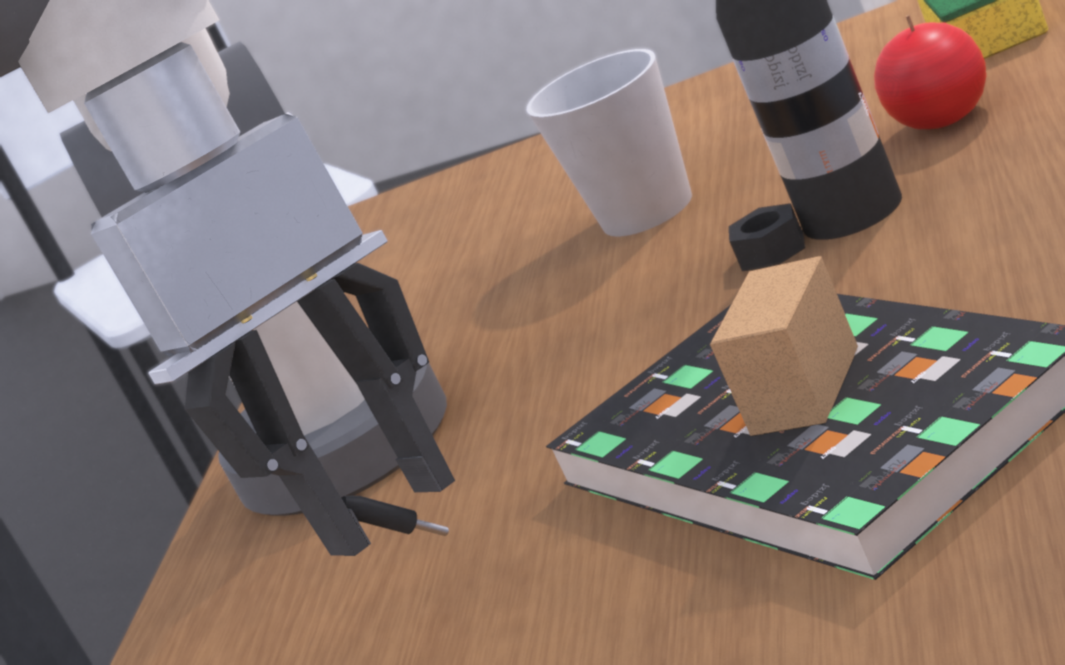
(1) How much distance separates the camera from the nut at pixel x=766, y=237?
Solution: About 1.125 m
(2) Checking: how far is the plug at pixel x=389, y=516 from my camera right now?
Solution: About 0.829 m
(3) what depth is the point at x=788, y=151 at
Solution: About 1.114 m
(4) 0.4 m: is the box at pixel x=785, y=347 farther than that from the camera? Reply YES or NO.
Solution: YES
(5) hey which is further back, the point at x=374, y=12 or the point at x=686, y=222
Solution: The point at x=374, y=12
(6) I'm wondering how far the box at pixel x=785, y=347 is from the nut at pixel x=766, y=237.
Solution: About 0.248 m
